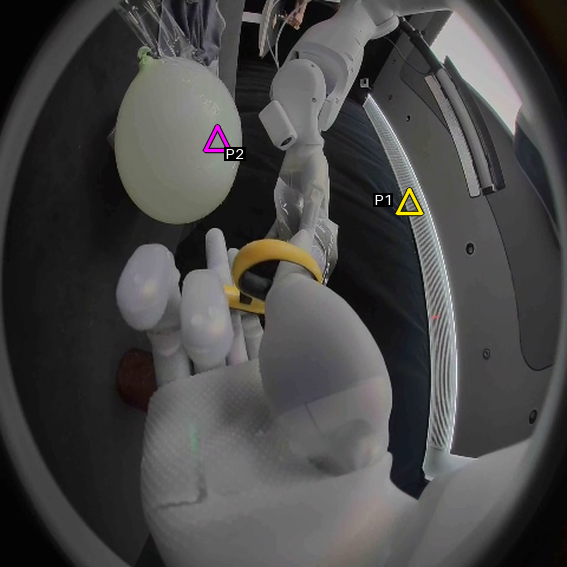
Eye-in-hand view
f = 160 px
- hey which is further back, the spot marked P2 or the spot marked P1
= spot marked P1
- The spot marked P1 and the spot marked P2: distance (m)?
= 1.765
